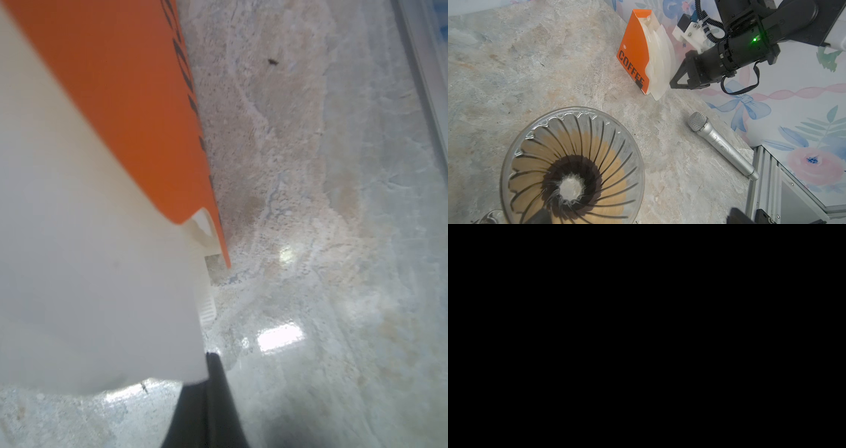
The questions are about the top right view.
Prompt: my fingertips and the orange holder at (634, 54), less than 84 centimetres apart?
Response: yes

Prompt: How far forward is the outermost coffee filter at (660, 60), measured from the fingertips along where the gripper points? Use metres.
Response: ~0.350 metres

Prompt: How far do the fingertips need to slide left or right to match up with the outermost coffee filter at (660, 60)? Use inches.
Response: 2.1 inches to the right

